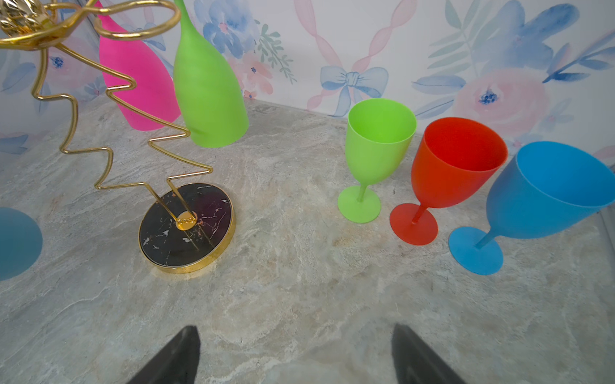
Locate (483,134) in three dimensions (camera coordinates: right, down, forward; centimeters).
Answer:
(20.4, -6.2, 29.6)

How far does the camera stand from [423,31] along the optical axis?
43.5cm

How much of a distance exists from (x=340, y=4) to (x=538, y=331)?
55.0cm

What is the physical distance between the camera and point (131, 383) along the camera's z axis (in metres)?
0.064

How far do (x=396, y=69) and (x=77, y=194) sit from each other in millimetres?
661

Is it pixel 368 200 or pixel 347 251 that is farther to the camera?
pixel 368 200

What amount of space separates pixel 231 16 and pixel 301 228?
45.3 centimetres

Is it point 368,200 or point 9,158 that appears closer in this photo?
point 368,200

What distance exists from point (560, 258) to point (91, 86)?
1110 millimetres

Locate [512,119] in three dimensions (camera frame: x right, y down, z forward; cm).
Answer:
(38.2, -12.7, 48.2)

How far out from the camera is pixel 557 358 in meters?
0.305

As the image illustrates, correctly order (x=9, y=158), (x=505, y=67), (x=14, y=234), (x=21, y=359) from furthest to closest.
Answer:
(x=9, y=158), (x=505, y=67), (x=21, y=359), (x=14, y=234)

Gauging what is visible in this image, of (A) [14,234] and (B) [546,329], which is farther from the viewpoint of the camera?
(B) [546,329]

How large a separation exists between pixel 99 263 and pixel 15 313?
0.117 meters

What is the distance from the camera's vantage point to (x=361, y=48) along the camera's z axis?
486mm

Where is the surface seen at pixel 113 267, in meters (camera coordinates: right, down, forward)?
(-0.309, 0.112, 0.367)

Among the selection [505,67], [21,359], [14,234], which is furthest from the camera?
[505,67]

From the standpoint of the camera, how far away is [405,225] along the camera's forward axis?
40.9cm

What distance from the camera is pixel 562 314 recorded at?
0.334 m

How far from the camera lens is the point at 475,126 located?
299mm

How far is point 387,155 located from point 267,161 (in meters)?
0.271

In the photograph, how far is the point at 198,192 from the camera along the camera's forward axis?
0.427 meters

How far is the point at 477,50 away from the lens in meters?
0.429
